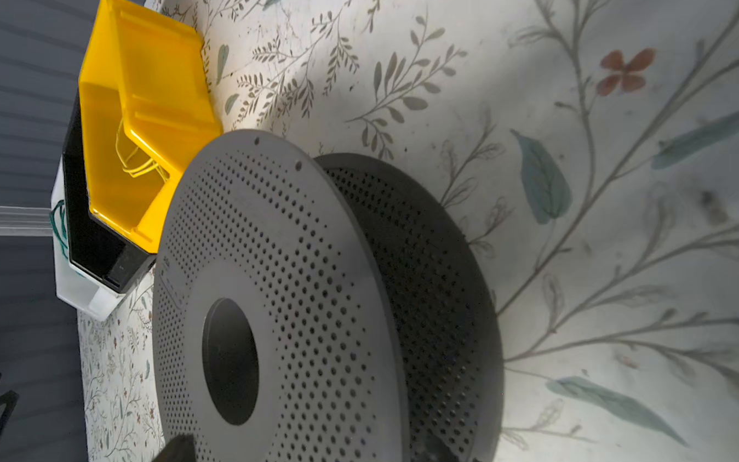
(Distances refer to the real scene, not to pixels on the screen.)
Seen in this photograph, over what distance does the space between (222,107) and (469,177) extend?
0.739 feet

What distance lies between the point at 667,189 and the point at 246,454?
0.558ft

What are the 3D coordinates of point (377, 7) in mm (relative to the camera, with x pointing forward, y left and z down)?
(195, -2, -106)

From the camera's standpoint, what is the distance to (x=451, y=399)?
15.2cm

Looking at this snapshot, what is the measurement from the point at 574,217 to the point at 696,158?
0.104 feet

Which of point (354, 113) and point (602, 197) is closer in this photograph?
point (602, 197)

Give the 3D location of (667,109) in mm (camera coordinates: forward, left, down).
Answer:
(126, -84, -33)

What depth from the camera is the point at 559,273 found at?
0.141m

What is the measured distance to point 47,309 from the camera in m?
0.707

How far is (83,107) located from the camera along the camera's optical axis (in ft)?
1.052

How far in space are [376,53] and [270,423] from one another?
171mm

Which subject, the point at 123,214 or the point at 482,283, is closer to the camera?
the point at 482,283

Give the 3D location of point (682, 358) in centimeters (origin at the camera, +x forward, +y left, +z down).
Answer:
(12.1, -8.7, 3.5)

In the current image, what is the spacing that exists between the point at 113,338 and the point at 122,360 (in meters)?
0.056

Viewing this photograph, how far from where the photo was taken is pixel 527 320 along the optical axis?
5.77 inches

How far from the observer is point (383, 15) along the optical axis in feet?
0.632

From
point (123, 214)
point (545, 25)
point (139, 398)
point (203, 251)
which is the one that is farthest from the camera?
point (139, 398)

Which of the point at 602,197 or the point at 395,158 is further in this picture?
the point at 395,158

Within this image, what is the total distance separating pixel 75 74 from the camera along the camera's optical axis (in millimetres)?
516

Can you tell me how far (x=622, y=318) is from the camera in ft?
0.426

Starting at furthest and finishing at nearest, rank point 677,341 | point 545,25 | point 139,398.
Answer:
point 139,398 → point 545,25 → point 677,341

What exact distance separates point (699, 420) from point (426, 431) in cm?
8.0

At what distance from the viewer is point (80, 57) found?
1.633 feet
